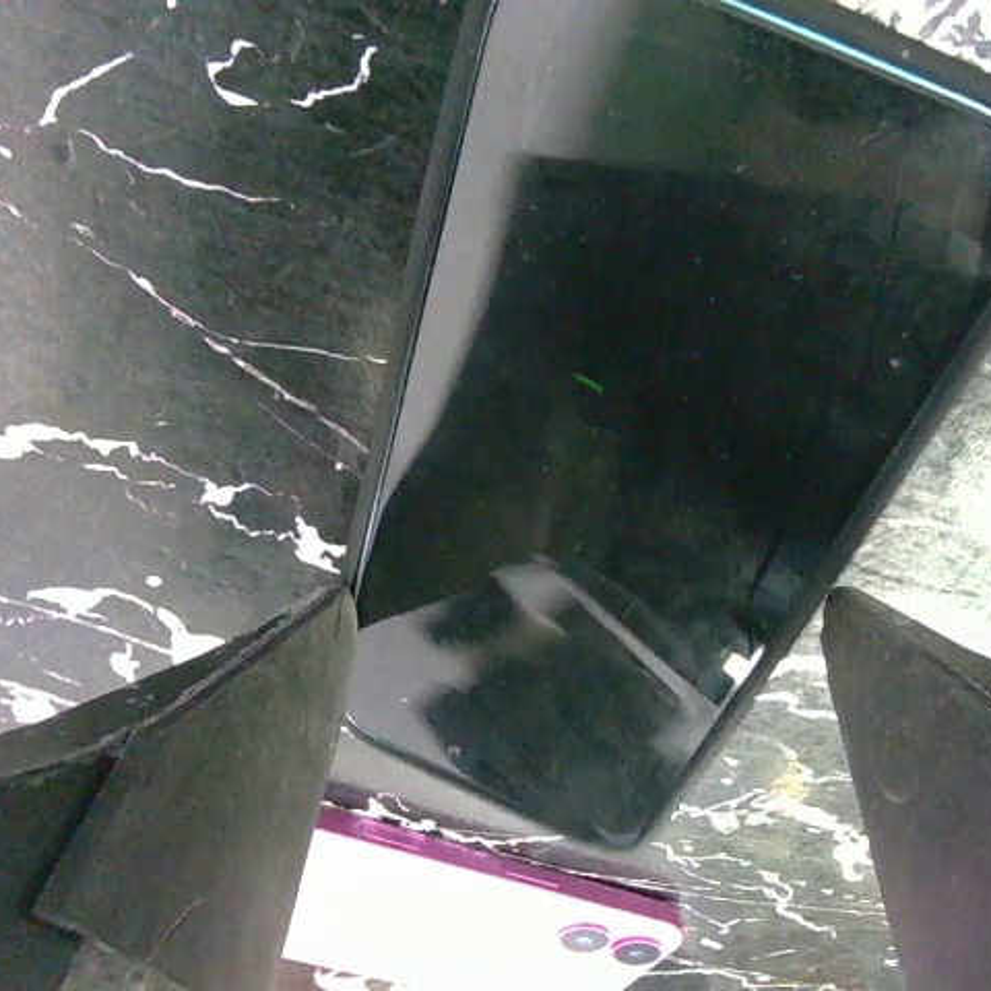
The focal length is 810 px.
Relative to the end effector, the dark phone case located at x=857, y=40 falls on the right.
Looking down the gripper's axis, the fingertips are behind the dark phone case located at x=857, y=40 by 2.7 cm.
